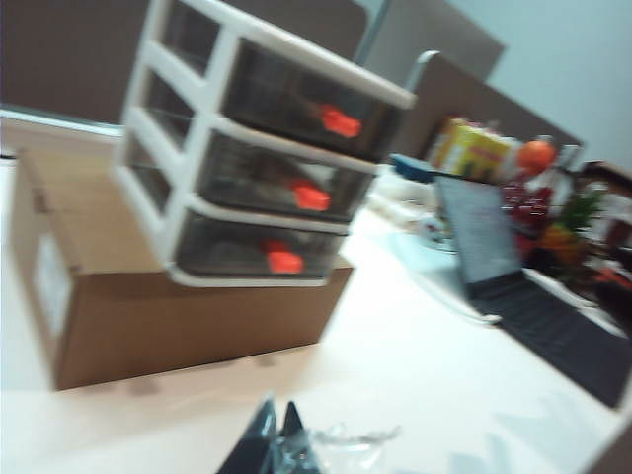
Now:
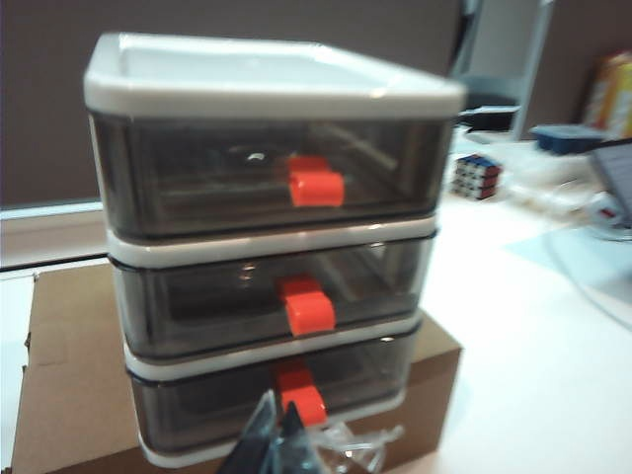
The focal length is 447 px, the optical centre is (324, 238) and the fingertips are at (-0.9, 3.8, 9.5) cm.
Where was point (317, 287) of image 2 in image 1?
[312, 187]
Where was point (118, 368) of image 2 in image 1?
[127, 226]
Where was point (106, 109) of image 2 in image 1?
[253, 39]
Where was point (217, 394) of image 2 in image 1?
[234, 241]
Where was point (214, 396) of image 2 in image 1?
[232, 242]
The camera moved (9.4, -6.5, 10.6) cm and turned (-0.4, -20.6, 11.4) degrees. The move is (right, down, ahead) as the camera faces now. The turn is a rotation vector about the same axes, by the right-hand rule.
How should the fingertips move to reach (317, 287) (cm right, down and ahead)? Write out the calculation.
Same point in image 1: (312, 187)
Lens distortion: small
Without the rotation = (312, 187) rotated by (0.4, 20.6, -11.4) degrees = (466, 168)
Disparity in x = 466 - 317 = 149 px
Pixels from centre = 466 - 324 = 142 px
Depth = (focal length * move right - pixels from centre * move ahead) / disparity = (447 * 9.4 - 142 * 10.6) / 149 = (4201.8 - 1505.2) / 149 = 2696.6 / 149 = 18.1 cm
Right of the camera = (x - centre x) * depth / focal length = (317 - 324) * 18.1 / 447 = -0.3 cm
Down from the camera = (y - centre y) * depth / focal length = (287 - 238) * 18.1 / 447 = 2.0 cm
Offset = (right, down, depth) - fingertips = (-0.3, 2.0, 18.1) - (-0.9, 3.8, 9.5) = (0.6, -1.8, 8.6) cm
Between the fingers? no
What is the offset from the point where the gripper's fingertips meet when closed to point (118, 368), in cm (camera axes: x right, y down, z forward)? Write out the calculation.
Same point in image 1: (127, 226)
Lens distortion: small
Without the rotation = (127, 226) rotated by (0.4, 20.6, -11.4) degrees = (299, 245)
Disparity in x = 299 - 118 = 181 px
Pixels from centre = 299 - 324 = -25 px
Depth = (focal length * move right - pixels from centre * move ahead) / disparity = (447 * 9.4 - (-25) * 10.6) / 181 = (4201.8 - (-265)) / 181 = 4466.8 / 181 = 24.7 cm
Right of the camera = (x - centre x) * depth / focal length = (118 - 324) * 24.7 / 447 = -11.4 cm
Down from the camera = (y - centre y) * depth / focal length = (368 - 238) * 24.7 / 447 = 7.2 cm
Offset = (right, down, depth) - fingertips = (-11.4, 7.2, 24.7) - (-0.9, 3.8, 9.5) = (-10.5, 3.4, 15.2) cm
Between the fingers? no
